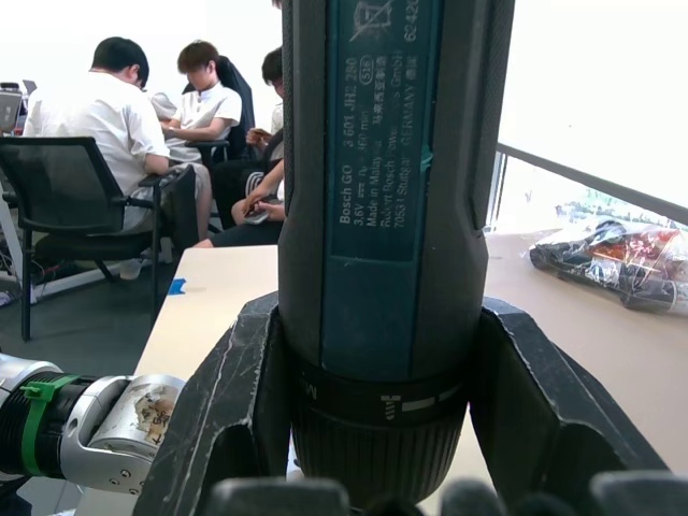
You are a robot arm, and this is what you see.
Prompt: Find the distance between point (147, 114) and the camera. Use centimetres. Answer in a sentence.
Response: Point (147, 114) appears at a camera distance of 145 cm.

Prompt: How far is point (374, 352) from me, looking through this camera in centimetres? Answer in a sentence.
Response: Point (374, 352) lies at roughly 7 cm from the camera.

Prompt: Tell me the depth offset from point (320, 145) to point (154, 383). Use centimetres. Answer in a sentence.
Response: The extra depth of point (154, 383) over point (320, 145) is 18 cm.

Prompt: Along the viewing direction, how far away is point (144, 129) in centimetres? Answer in a sentence.
Response: Point (144, 129) is at a depth of 143 cm.

Prompt: At what distance from the camera does point (616, 321) appear in centimetres? Answer in a sentence.
Response: From the lens, point (616, 321) is about 49 cm away.

Prompt: Is point (190, 304) less than 70 cm from the camera?
Response: Yes

